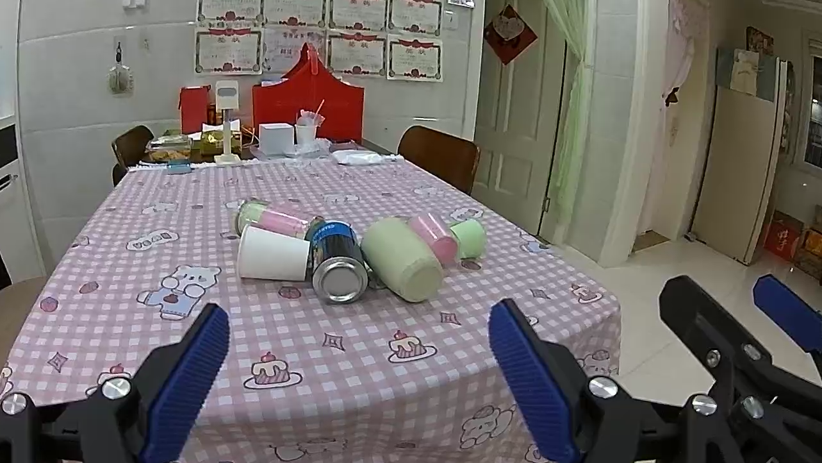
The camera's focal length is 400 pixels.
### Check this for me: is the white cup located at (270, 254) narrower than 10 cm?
Yes.

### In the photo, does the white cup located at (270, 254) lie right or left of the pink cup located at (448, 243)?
Left.

